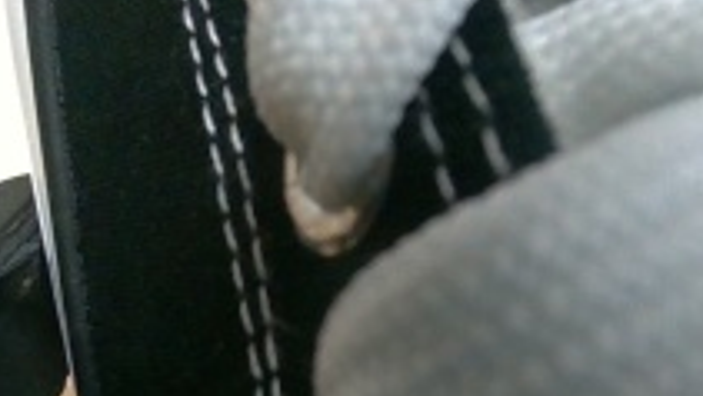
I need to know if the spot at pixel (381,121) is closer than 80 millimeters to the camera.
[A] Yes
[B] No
[A] Yes
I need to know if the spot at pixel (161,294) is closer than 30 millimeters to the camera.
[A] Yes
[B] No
[B] No
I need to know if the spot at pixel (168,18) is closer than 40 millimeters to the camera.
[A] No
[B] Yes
[A] No
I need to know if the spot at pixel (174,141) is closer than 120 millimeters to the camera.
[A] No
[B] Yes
[B] Yes
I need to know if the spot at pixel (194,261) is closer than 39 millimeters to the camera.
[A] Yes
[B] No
[B] No
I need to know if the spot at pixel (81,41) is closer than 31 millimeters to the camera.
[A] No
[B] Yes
[A] No
